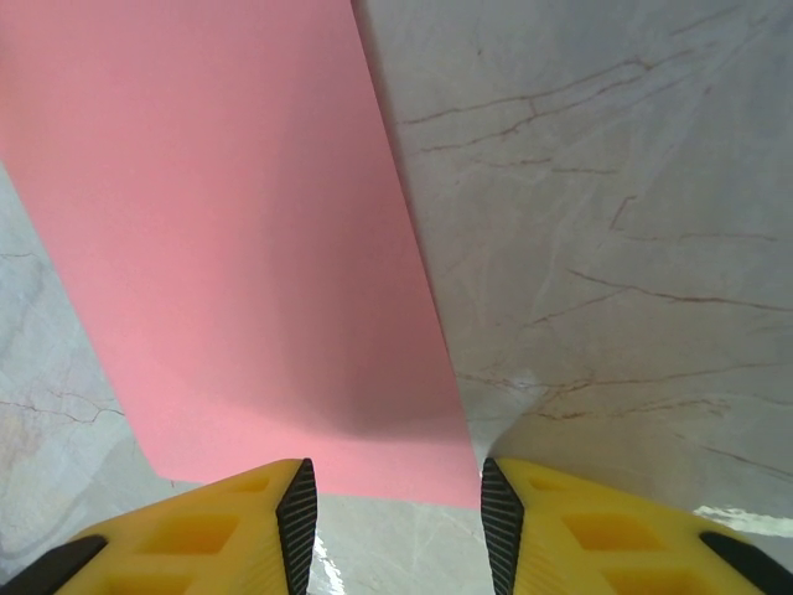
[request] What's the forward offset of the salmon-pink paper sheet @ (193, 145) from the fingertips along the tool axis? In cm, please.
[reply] about 2.3 centimetres
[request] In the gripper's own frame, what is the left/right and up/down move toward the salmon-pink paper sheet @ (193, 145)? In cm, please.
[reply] left 3.7 centimetres; up 5.9 centimetres
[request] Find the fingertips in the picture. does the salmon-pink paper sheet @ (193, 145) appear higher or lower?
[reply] higher
